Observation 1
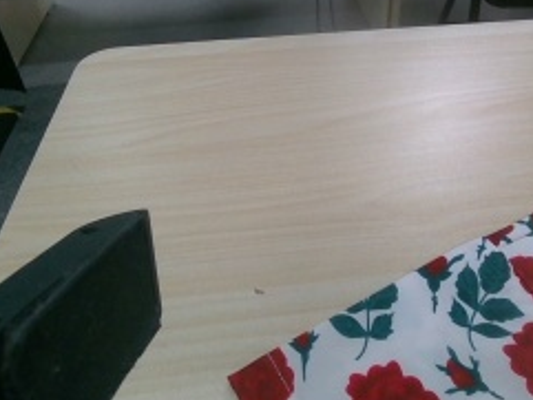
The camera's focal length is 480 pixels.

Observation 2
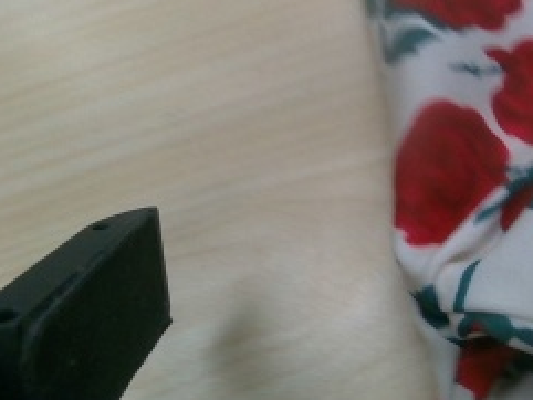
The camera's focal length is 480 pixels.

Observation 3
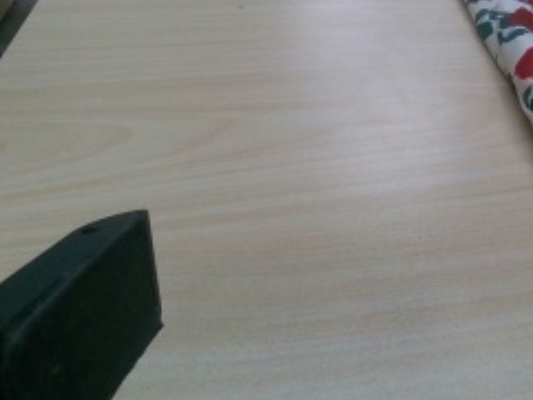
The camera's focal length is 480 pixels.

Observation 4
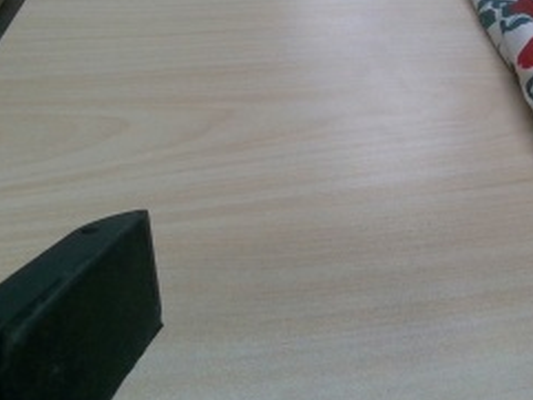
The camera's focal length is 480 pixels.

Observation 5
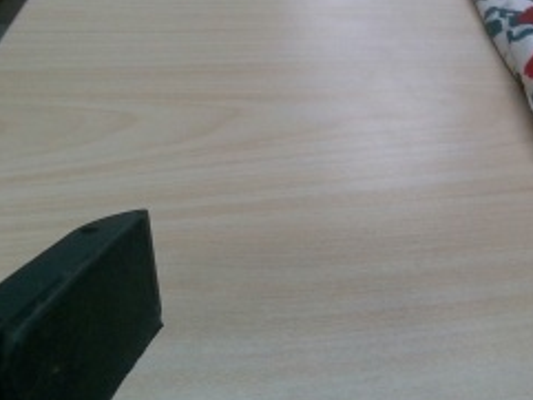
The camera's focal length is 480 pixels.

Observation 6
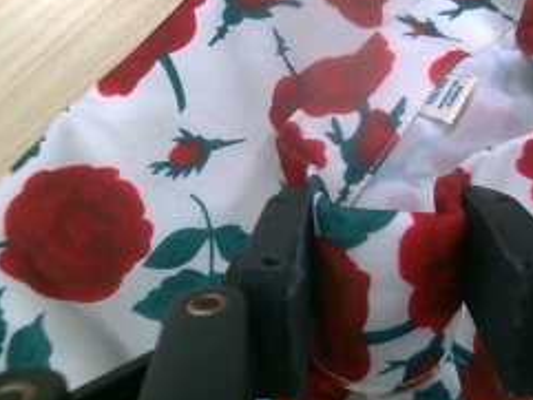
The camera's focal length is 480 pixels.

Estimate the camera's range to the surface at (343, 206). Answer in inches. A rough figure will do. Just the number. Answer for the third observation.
7
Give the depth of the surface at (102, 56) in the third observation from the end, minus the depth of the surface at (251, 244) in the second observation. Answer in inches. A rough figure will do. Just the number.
5
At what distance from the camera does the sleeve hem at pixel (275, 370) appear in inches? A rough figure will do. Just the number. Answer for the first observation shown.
7
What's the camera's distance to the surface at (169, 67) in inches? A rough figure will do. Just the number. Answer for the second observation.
6
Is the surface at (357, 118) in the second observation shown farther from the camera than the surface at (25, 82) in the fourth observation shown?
No.
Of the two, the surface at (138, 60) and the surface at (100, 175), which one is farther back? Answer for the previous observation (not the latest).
surface at (138, 60)
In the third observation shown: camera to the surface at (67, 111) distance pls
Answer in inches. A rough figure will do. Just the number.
9
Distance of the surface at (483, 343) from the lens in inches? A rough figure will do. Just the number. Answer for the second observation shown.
3
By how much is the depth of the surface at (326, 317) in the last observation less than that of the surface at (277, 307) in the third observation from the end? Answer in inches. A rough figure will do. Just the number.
2
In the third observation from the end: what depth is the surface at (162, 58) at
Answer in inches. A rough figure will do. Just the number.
10
